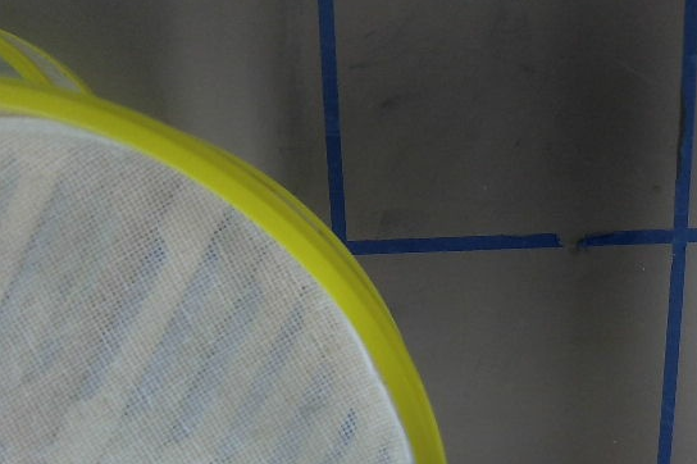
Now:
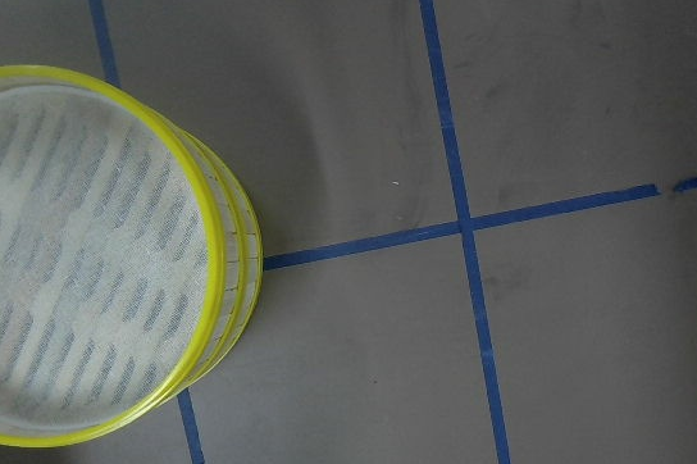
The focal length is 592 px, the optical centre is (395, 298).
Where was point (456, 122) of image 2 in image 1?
[343, 131]
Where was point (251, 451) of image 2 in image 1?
hidden
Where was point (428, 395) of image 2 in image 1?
hidden
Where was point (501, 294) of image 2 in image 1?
hidden
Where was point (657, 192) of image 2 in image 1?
[559, 244]
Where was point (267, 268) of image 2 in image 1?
hidden
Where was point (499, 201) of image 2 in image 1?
[380, 227]
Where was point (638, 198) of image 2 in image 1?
[537, 246]
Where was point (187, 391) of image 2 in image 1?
hidden
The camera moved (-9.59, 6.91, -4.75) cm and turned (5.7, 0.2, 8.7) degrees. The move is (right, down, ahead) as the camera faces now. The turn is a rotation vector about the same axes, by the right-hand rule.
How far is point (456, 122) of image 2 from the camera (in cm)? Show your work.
Same point in image 1: (343, 131)
Lens distortion: small
Corrected for the turn = (343, 131) rotated by (-5.7, -0.2, -8.7) degrees = (322, 202)
Parallax in x = 322 - 456 = -134 px
Pixels from centre = 322 - 395 = -73 px
Depth = (focal length * move right - pixels from centre * move ahead) / parallax = (592 * (-9.59) - (-73) * (-4.75)) / (-134) = (-5677.28 - 346.75) / (-134) = -6024.03 / (-134) = 45.0 cm
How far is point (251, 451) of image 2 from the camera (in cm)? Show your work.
Same point in image 1: hidden, so can't triangulate
Estimated depth ~ 47.6 cm
